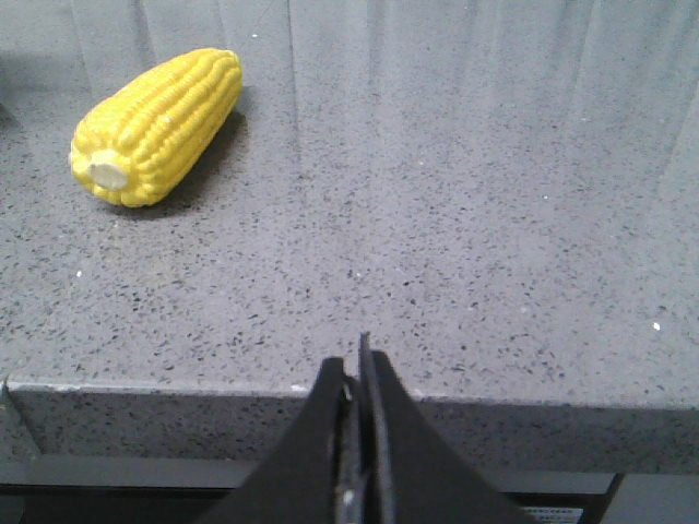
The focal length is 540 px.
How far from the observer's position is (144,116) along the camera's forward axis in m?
0.254

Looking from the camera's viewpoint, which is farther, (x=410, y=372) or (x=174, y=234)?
(x=174, y=234)

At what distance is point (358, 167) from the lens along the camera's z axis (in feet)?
0.989

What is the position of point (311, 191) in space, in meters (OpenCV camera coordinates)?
(-0.018, -0.030, 0.280)

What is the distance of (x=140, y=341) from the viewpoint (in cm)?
19.2

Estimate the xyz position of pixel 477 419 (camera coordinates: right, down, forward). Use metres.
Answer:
(0.042, 0.055, 0.174)

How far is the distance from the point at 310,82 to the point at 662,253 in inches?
11.01

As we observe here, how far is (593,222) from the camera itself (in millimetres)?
255

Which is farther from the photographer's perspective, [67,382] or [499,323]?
[499,323]

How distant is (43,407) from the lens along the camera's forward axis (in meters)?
0.177

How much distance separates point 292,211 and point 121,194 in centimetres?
7.9

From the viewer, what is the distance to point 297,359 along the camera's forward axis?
0.185m

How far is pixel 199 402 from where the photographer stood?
175 mm

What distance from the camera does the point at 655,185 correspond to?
0.285m

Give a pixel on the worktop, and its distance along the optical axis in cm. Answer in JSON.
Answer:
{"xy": [459, 217], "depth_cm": 25.9}

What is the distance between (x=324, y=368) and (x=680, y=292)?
174 mm

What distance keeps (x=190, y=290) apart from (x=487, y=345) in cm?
11.6

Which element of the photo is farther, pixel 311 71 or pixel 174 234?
pixel 311 71
